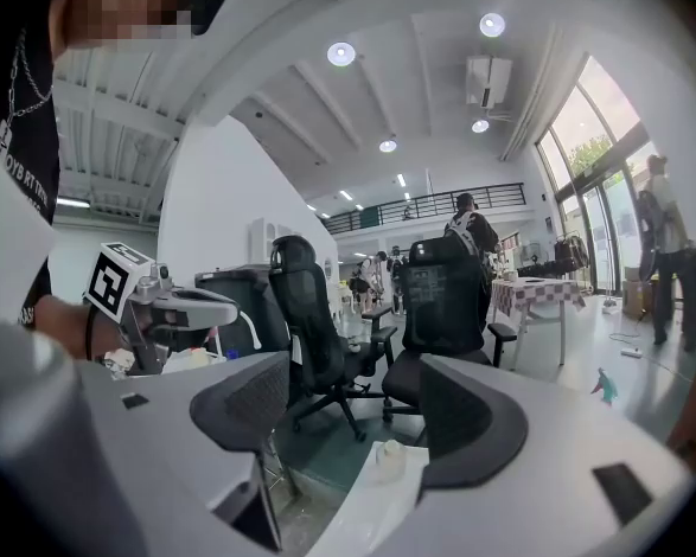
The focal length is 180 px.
Looking at the surface at [297, 178] and the surface at [425, 215], the one further back is the surface at [297, 178].
When the surface at [412, 125] and the surface at [359, 347] are compared by camera distance, the farther is the surface at [412, 125].
From the viewpoint of this photo, the surface at [315, 410] is 101 cm away.
From the lens, the surface at [484, 136] is about 421 cm away.
The depth at the surface at [491, 145] is 422 cm.
